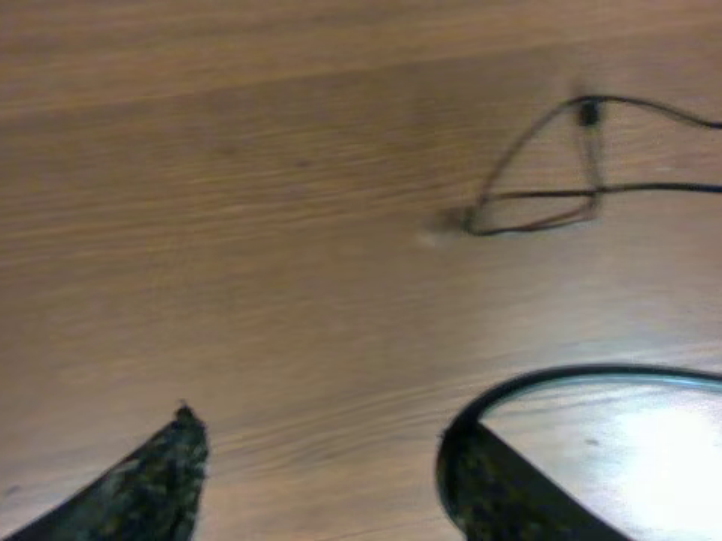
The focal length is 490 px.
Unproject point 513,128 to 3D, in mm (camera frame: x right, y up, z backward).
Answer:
(112, 104, -363)

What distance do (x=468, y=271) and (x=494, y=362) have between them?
72mm

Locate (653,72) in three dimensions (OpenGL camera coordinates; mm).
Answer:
(220, 149, -374)

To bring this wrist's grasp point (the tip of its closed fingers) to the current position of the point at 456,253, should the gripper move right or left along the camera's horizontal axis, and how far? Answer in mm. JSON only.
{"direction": "right", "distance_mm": 75}

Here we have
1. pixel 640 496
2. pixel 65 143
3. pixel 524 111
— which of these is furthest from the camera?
pixel 640 496

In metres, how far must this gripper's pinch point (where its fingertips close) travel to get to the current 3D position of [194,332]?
0.271

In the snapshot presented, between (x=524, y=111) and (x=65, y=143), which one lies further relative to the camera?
(x=524, y=111)

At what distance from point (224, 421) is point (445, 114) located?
273mm

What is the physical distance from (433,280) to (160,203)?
7.96 inches

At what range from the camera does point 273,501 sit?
0.353 metres

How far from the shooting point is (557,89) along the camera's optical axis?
1.199 ft

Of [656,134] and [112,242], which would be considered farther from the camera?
[656,134]

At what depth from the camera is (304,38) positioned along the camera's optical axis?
34.2 cm

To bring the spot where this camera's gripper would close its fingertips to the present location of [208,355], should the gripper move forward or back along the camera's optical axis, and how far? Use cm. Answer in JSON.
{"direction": "forward", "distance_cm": 24.8}

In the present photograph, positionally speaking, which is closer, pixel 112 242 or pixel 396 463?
pixel 112 242

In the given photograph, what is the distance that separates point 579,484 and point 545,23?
0.350 meters

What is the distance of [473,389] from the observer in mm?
368

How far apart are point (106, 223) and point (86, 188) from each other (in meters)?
0.027

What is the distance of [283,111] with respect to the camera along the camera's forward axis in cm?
34.2

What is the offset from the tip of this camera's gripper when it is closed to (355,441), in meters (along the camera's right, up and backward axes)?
(0.001, -0.092, -0.264)

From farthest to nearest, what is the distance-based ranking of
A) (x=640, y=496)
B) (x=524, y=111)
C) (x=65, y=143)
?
(x=640, y=496)
(x=524, y=111)
(x=65, y=143)

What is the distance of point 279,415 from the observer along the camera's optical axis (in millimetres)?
351

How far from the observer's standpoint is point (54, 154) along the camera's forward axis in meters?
0.324

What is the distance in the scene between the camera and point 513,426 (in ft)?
1.225

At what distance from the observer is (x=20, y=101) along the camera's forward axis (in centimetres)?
32.0

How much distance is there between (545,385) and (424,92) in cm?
23.6

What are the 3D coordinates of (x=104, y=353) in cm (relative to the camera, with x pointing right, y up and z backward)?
(-18.0, -5.9, -33.4)
